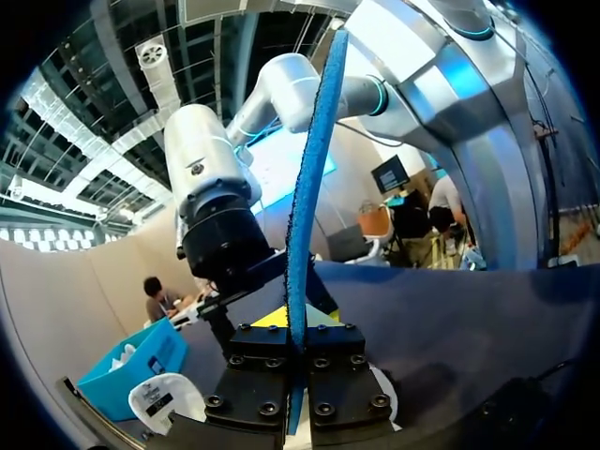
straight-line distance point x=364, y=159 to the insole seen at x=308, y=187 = 2.8m
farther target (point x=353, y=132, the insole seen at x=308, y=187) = Point x=353, y=132
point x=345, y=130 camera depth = 2.6m
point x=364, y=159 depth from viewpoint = 2.6m
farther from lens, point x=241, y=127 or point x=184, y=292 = Point x=184, y=292
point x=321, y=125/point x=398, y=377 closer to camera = Point x=321, y=125
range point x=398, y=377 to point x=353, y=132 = 3.0m
